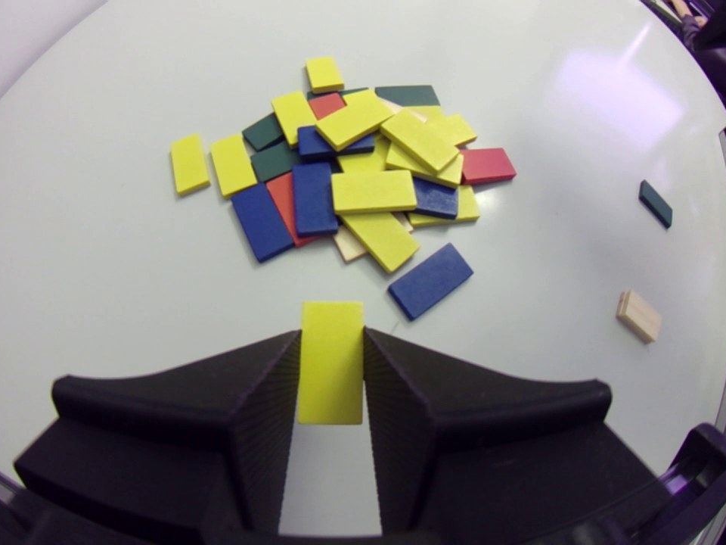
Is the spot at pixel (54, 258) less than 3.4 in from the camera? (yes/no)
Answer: no
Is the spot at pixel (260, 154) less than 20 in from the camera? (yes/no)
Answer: yes
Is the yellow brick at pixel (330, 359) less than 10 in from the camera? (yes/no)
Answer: yes
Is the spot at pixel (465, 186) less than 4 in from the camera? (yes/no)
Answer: no
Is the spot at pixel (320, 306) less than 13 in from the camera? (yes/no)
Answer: yes
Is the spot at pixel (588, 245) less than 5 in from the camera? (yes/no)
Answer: no
